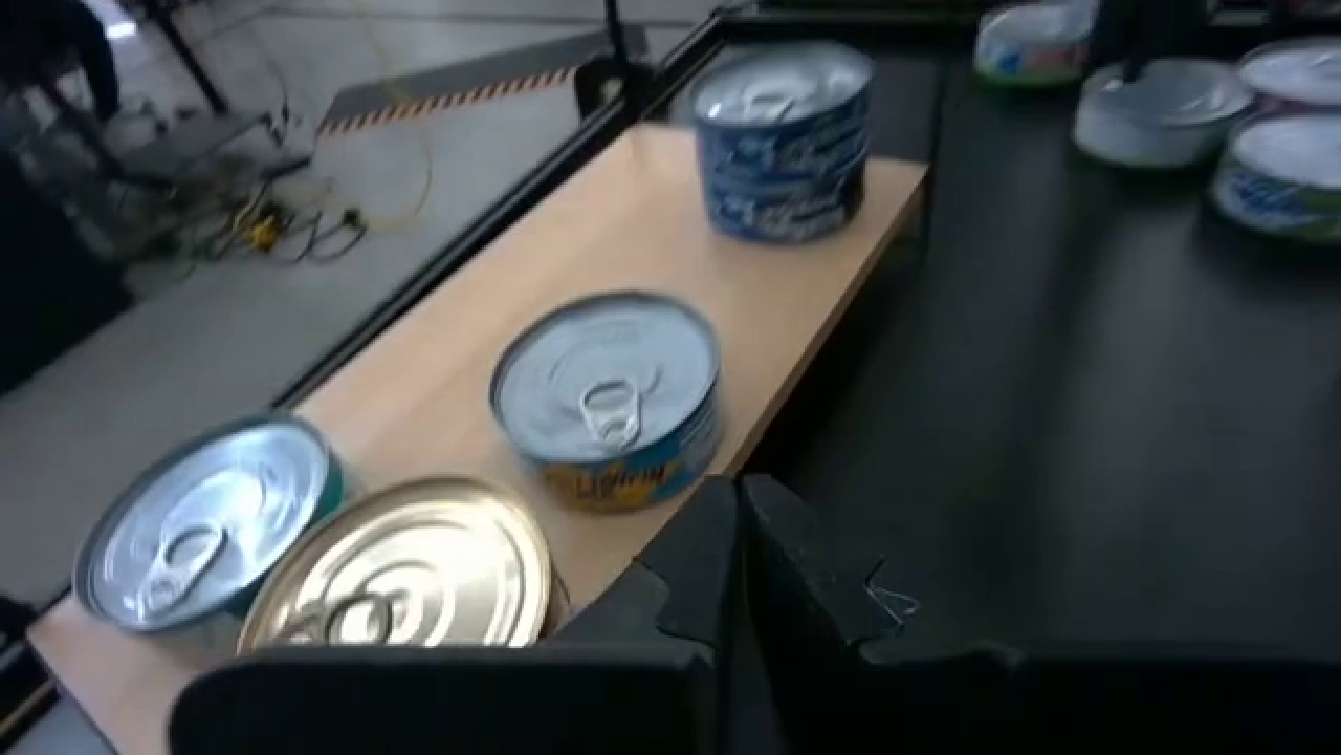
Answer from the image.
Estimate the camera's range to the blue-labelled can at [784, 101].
12.0 in
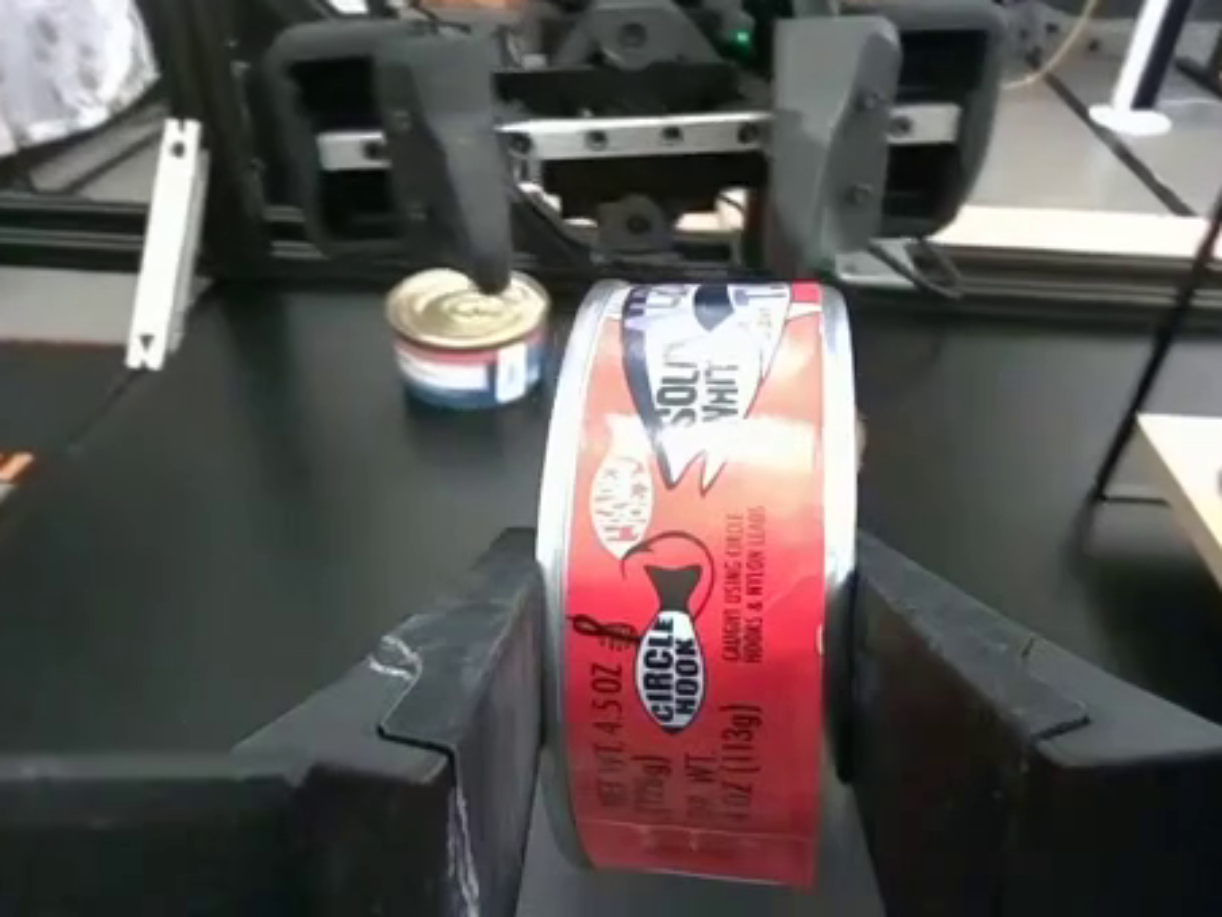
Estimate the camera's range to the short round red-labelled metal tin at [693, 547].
3.6 in
